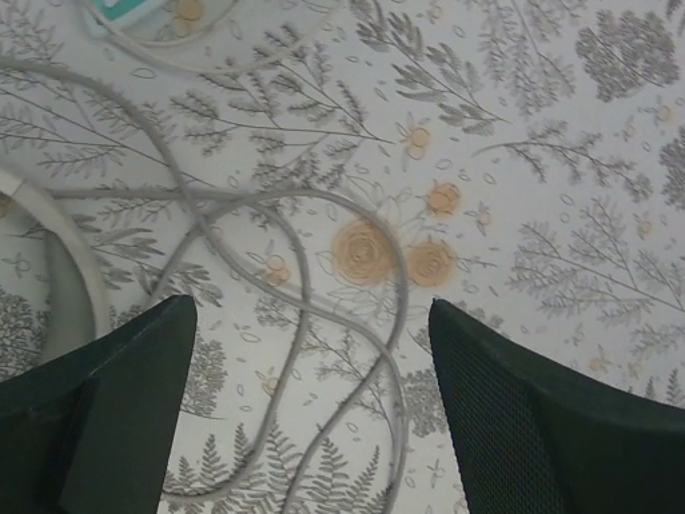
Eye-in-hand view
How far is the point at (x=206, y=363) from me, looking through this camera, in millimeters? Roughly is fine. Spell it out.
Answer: two hundred ninety-two millimetres
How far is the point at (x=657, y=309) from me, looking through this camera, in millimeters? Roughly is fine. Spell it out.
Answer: three hundred sixty-eight millimetres
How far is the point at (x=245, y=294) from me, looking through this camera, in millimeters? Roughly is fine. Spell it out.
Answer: two hundred ninety millimetres
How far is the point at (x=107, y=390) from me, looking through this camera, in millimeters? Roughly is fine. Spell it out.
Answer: eighty-six millimetres
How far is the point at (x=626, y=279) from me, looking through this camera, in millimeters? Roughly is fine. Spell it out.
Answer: three hundred fifty-six millimetres
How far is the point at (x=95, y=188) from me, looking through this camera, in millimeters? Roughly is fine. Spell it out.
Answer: two hundred fifty-eight millimetres
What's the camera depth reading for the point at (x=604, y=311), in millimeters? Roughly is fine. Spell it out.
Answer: three hundred fifty-six millimetres
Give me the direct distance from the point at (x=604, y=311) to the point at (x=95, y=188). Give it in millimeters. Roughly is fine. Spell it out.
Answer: three hundred twenty-two millimetres
